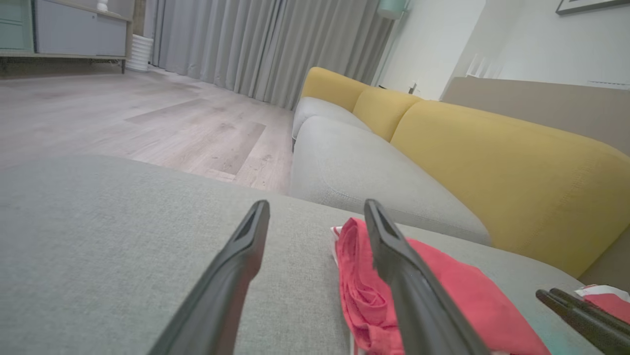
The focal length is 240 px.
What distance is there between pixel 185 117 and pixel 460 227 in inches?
71.99

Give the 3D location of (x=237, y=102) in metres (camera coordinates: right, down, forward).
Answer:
(-0.891, -0.998, 2.794)

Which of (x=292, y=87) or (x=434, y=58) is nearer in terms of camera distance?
(x=434, y=58)

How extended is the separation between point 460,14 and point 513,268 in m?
2.118

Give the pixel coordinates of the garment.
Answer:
(458, 295)

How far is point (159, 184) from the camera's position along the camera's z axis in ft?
1.032

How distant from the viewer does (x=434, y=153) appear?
44.90 inches

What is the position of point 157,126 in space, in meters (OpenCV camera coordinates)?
(-0.938, -0.367, 1.416)

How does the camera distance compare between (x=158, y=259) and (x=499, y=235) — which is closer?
(x=158, y=259)

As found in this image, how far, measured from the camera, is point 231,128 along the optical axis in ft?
6.003

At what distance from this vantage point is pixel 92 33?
1.759 m

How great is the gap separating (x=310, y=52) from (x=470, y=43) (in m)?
2.169

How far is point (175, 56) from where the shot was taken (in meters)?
3.150

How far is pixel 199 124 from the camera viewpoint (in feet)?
5.554

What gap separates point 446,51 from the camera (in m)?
1.814

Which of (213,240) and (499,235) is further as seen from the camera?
(499,235)

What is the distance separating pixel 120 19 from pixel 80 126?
1557 millimetres

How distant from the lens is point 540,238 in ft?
2.084
